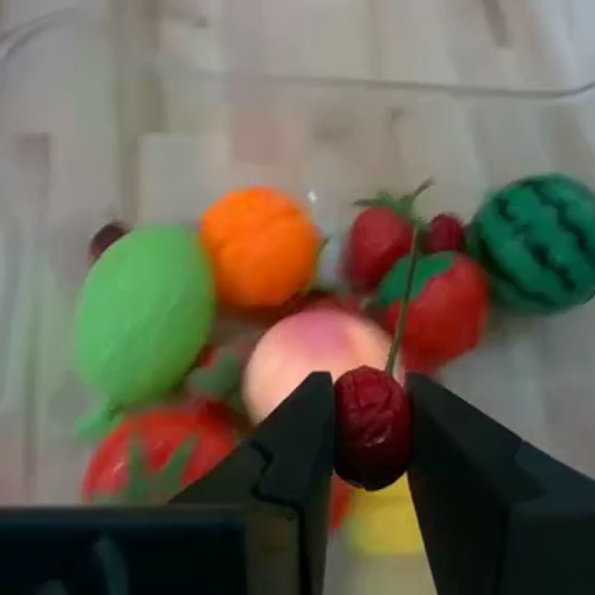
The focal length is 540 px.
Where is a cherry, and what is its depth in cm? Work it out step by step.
Pixel: (374, 423)
Endpoints: (372, 367), (374, 489)
Size in pixels = √((374 − 372)² + (489 − 367)²) = 122 px
Actual size ≈ 2.1 cm
Depth = focal length × actual size ÷ size in pixels = 540 × 2.1 ÷ 122 = 9.3 cm
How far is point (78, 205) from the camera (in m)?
0.248
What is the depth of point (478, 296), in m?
0.219
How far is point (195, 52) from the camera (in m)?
0.290
